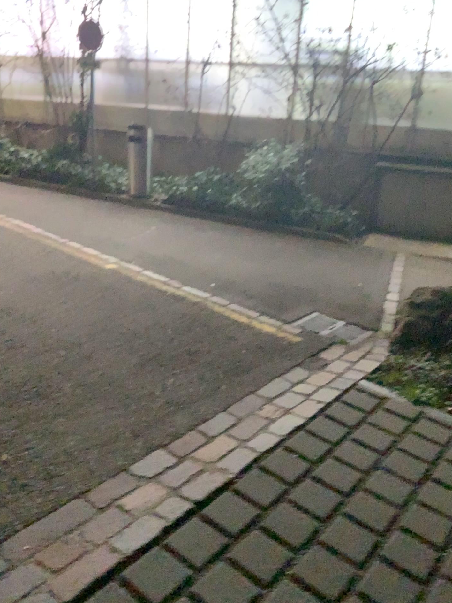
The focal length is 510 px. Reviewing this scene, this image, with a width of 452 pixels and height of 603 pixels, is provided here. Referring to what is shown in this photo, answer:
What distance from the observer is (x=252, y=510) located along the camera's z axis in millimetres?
1994

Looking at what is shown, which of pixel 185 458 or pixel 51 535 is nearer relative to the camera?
pixel 51 535

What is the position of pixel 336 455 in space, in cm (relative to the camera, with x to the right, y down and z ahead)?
(51, 72, 239)

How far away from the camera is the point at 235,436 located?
2489mm

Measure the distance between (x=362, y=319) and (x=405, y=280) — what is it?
3.38 ft

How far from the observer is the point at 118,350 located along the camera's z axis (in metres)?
3.23

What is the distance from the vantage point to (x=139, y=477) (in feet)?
7.02

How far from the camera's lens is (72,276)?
452cm

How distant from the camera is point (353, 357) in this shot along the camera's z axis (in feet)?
11.4

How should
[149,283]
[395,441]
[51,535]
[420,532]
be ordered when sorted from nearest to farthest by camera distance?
[51,535]
[420,532]
[395,441]
[149,283]

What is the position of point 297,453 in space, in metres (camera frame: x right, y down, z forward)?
(0.33, 0.70, 2.38)

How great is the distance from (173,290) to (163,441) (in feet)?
6.80

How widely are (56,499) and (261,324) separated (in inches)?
85.3

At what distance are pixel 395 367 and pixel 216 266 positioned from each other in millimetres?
2104

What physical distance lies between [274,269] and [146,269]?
1.21 meters

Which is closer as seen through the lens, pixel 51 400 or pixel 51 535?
pixel 51 535

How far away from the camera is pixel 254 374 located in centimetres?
313

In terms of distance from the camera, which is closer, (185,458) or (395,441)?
(185,458)

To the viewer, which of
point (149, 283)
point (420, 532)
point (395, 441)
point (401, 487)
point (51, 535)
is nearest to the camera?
point (51, 535)

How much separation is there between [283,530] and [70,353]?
1.77m

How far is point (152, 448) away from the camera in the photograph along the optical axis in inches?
92.5

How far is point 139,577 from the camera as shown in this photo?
1651 millimetres

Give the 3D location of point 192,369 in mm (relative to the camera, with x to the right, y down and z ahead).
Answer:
(-202, 413, 3108)
